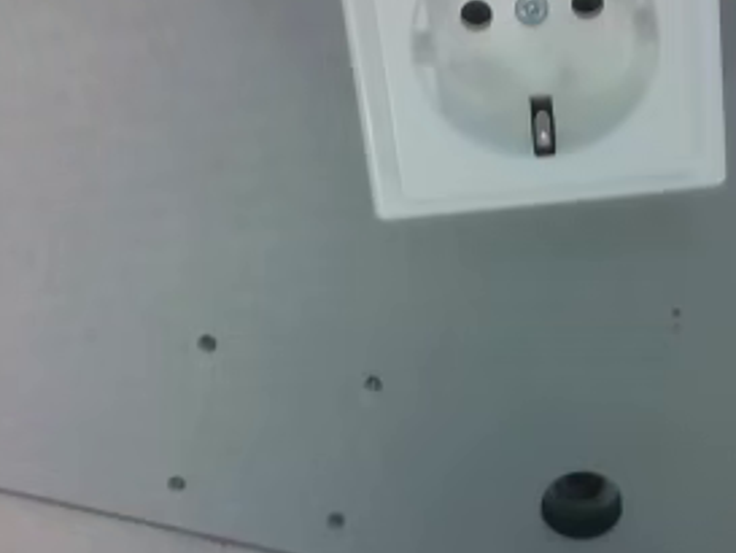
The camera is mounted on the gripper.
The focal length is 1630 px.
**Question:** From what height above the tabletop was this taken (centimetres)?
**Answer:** 30.8 centimetres

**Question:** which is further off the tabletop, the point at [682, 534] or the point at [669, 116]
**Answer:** The point at [669, 116]

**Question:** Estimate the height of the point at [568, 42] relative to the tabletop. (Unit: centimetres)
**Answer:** 3.5 centimetres

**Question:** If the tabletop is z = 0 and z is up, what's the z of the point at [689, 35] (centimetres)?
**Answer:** 4.8 centimetres

